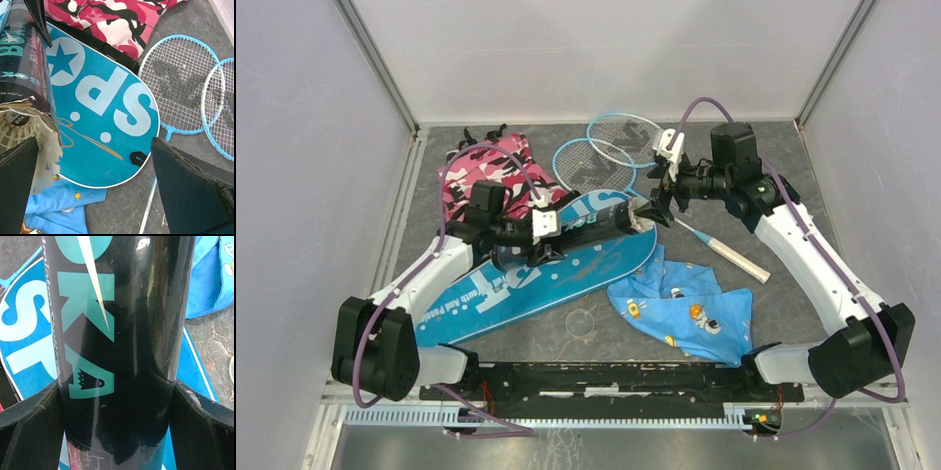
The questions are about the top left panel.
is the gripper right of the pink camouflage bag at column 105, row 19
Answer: Nope.
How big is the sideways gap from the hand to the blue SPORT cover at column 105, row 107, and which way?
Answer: Right: 1.8 cm.
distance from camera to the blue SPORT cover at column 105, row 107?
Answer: Around 41.5 cm.
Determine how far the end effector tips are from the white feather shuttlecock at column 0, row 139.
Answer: Around 6.4 cm.
